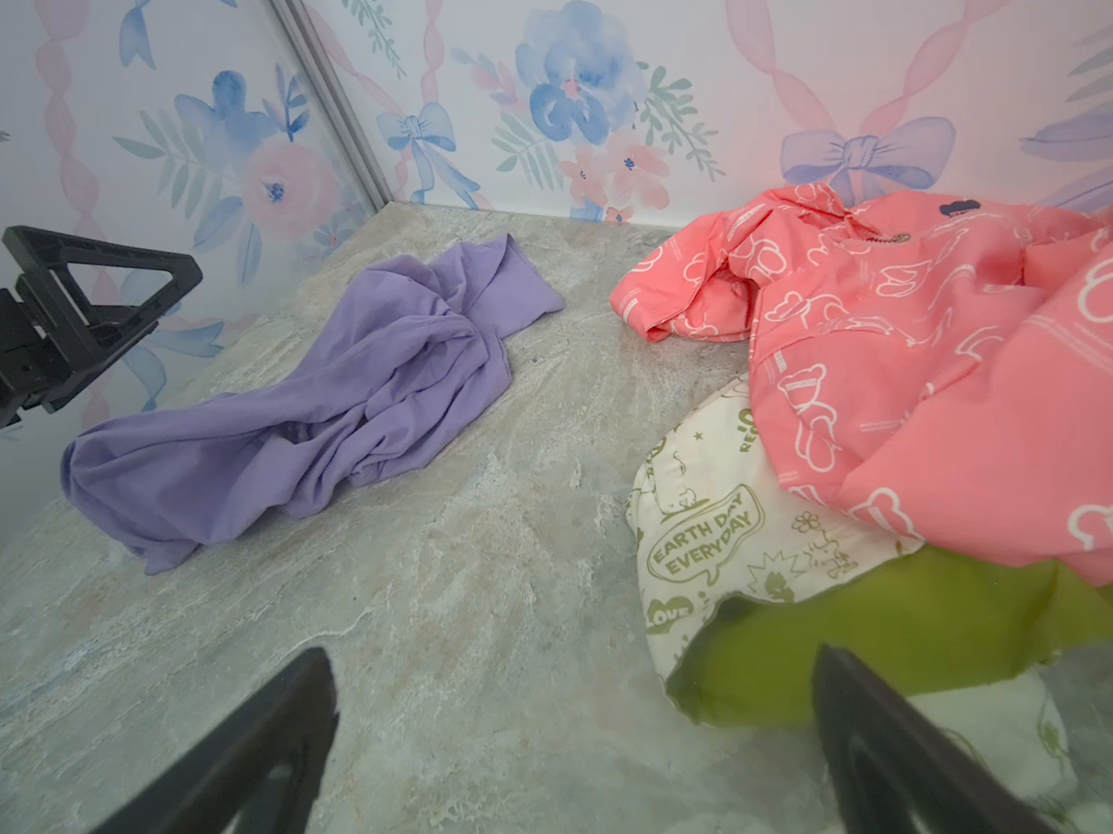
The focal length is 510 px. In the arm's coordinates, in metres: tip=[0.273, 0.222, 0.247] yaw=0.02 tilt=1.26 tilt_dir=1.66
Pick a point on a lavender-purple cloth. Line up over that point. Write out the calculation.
Lavender-purple cloth: at (174, 476)
Spot straight below the gripper: (664, 832)
Error right in the image ~ -0.356 m
Error up in the image ~ 0.211 m
Image right, in the arm's axes = (cos(yaw), sin(yaw)) = (cos(0.02), sin(0.02)) = (1.000, 0.020)
Image up, in the arm's axes = (-sin(yaw), cos(yaw)) = (-0.020, 1.000)
Move = error right * image right + error up * image up = -0.356 * (1.000, 0.020) + 0.211 * (-0.020, 1.000) = (-0.360, 0.204) m
Goal = tip + move = (0.273, 0.222) + (-0.360, 0.204) = (-0.087, 0.426) m
Distance to move = sqrt((-0.360)**2 + 0.204**2) = 0.414 m
Lined up before the move (within 0.02 m)? 0.414 >= 0.02, so no
